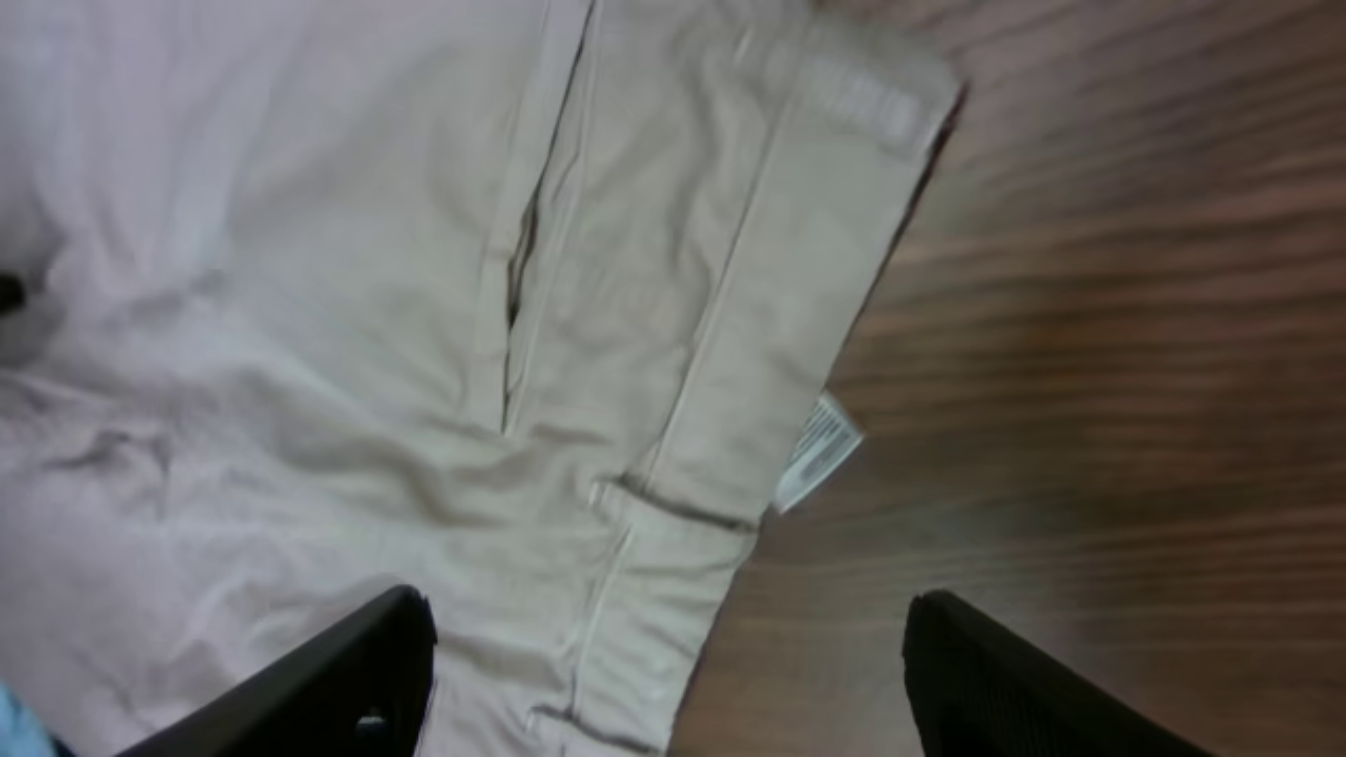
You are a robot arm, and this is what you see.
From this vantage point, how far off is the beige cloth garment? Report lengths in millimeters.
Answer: 239
